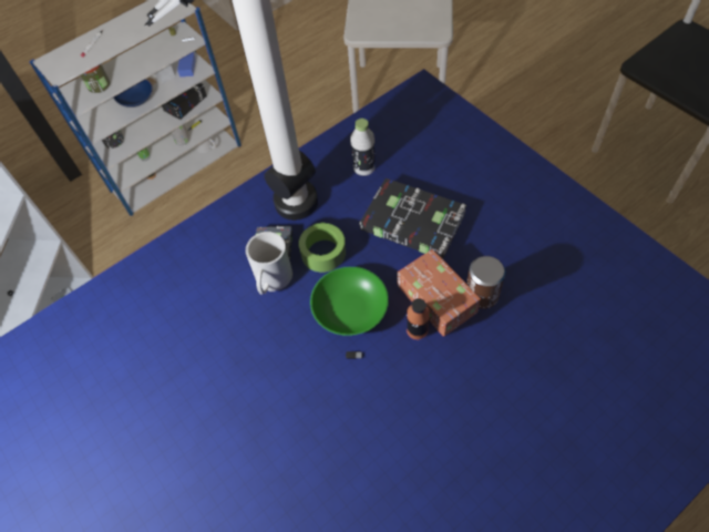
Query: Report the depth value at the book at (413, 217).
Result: Maybe 4.9ft.
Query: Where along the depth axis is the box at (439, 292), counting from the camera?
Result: 4.5ft, roughly.
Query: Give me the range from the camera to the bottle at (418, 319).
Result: The bottle at (418, 319) sits about 4.3ft away.
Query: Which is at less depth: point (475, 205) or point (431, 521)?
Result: Point (431, 521) is nearer.
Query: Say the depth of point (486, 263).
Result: It's about 4.4ft away.
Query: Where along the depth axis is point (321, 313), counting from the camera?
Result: Roughly 4.6ft.
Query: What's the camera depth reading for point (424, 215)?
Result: It's about 4.9ft away.
